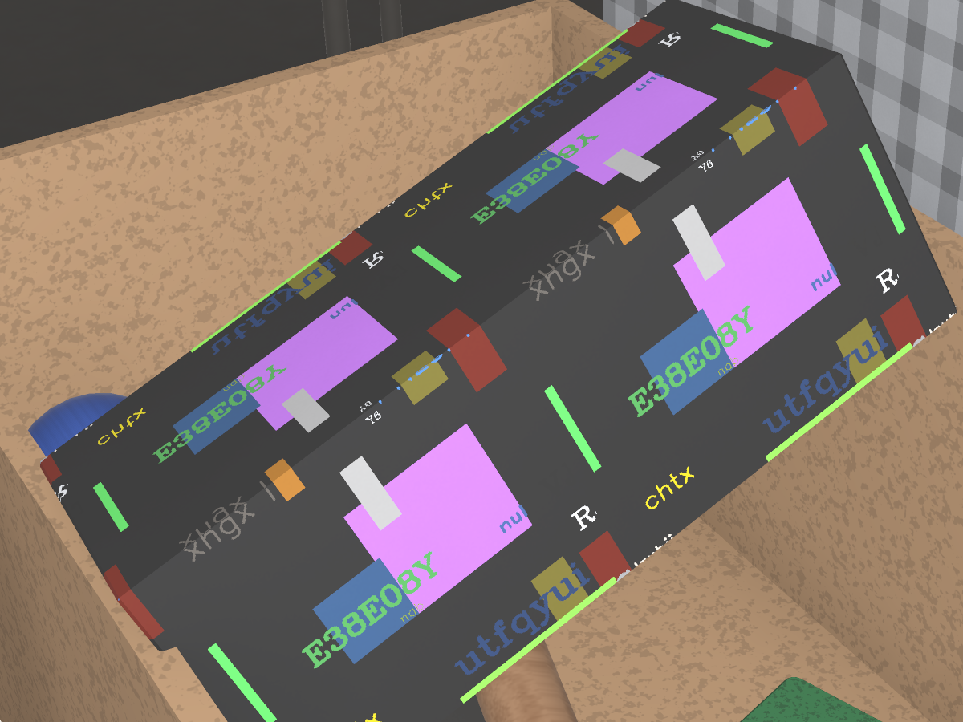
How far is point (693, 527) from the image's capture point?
697mm

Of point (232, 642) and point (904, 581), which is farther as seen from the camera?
point (904, 581)

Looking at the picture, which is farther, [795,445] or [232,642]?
[795,445]

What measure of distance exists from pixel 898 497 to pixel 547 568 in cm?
18.5

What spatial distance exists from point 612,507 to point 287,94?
0.251 meters

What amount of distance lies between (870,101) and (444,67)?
1.012ft

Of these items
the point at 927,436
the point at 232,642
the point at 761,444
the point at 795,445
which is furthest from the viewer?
the point at 795,445

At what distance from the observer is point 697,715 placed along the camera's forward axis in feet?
2.024

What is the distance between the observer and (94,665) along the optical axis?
452 mm

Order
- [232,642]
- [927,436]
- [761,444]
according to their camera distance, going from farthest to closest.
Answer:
[927,436], [761,444], [232,642]

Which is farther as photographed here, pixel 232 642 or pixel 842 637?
pixel 842 637

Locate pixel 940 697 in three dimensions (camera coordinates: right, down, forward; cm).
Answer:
(14.4, 10.6, 60.1)

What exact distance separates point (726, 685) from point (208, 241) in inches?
8.98

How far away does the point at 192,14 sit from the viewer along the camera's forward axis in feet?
9.739

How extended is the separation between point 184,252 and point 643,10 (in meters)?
0.470

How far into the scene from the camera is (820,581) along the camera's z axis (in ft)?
2.105

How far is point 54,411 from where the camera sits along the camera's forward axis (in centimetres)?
60.4

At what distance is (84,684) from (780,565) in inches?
10.89

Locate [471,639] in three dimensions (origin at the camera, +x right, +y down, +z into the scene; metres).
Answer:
(-0.002, 0.064, 0.437)

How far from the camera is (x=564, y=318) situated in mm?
419

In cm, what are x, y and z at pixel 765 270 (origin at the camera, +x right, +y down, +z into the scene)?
(6.5, -2.1, 43.7)

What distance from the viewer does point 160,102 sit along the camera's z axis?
2.712 meters

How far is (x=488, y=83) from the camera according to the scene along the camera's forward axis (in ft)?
2.229
